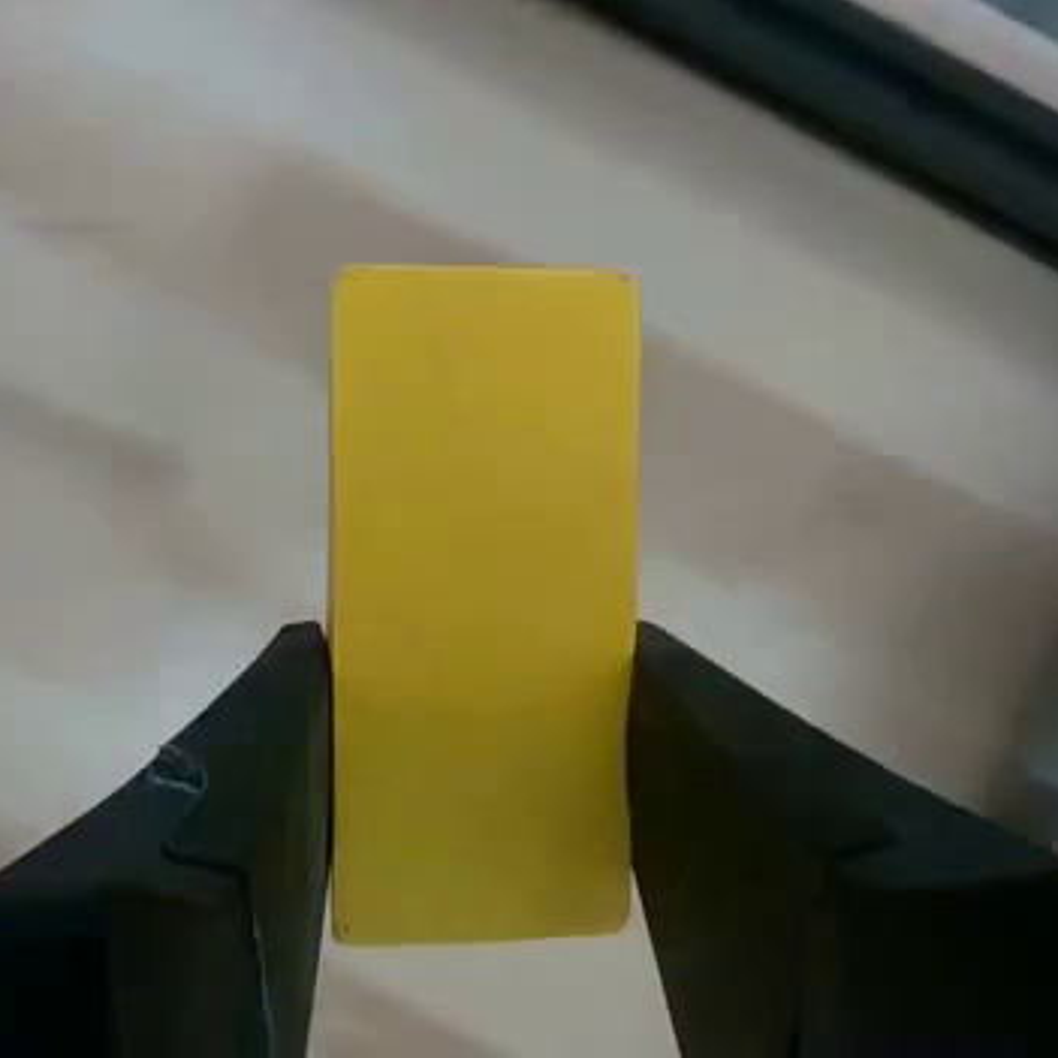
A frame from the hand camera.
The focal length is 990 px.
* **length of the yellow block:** 6.4 cm.
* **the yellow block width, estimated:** 2.9 cm.
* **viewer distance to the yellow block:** 9.1 cm.
